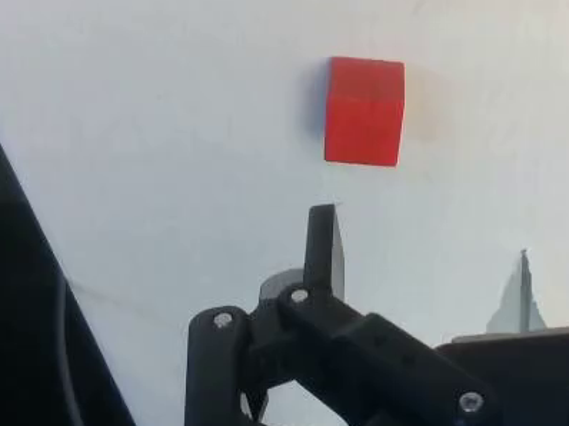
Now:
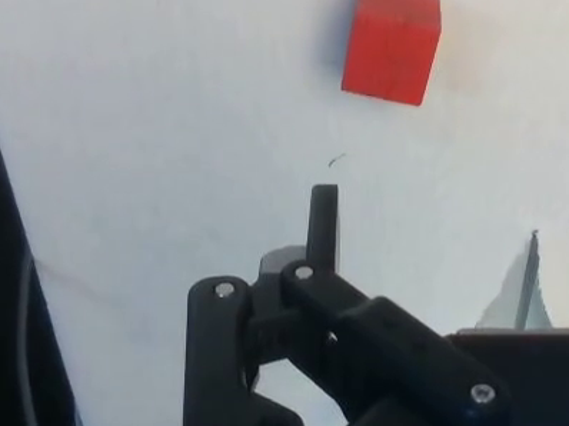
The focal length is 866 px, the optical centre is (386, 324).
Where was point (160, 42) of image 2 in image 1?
[165, 127]
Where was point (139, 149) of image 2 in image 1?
[160, 216]
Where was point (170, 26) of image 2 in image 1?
[172, 113]
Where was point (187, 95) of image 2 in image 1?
[195, 168]
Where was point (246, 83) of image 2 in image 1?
[245, 153]
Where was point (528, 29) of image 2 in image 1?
[489, 81]
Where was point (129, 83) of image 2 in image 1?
[143, 164]
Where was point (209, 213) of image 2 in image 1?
[228, 263]
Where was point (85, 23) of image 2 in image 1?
[98, 119]
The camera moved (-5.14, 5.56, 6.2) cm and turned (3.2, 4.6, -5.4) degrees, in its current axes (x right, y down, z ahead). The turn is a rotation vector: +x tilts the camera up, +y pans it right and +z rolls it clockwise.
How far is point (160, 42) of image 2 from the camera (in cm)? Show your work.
Same point in image 1: (165, 127)
Lens distortion: small
With the camera's turn undone = (165, 127) rotated by (-3.2, -4.6, 5.4) degrees = (110, 150)
Shift in y = 150 - 42 = 108 px
Pixels from centre = 150 - 324 = -174 px
Depth = (focal length * move down - pixels from centre * move ahead) / shift = (866 * 5.56 - (-174) * 6.2) / 108 = (4814.96 - (-1078.8)) / 108 = 5893.76 / 108 = 54.6 cm
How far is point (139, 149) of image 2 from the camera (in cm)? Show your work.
Same point in image 1: (160, 216)
Lens distortion: small
With the camera's turn undone = (160, 216) rotated by (-3.2, -4.6, 5.4) degrees = (95, 238)
Shift in y = 238 - 149 = 89 px
Pixels from centre = 238 - 324 = -86 px
Depth = (focal length * move down - pixels from centre * move ahead) / shift = (866 * 5.56 - (-86) * 6.2) / 89 = (4814.96 - (-533.2)) / 89 = 5348.16 / 89 = 60.1 cm
